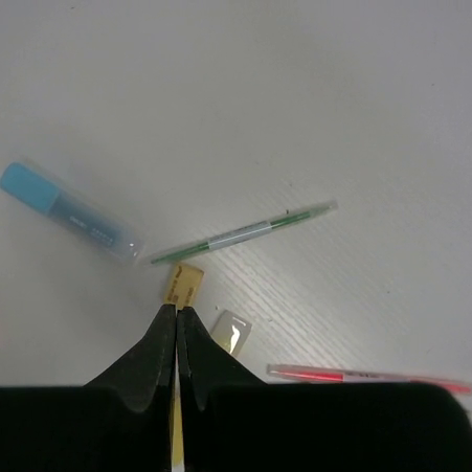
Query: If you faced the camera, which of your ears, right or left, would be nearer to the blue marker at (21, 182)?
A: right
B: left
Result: A
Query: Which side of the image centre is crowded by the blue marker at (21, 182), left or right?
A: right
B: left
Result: B
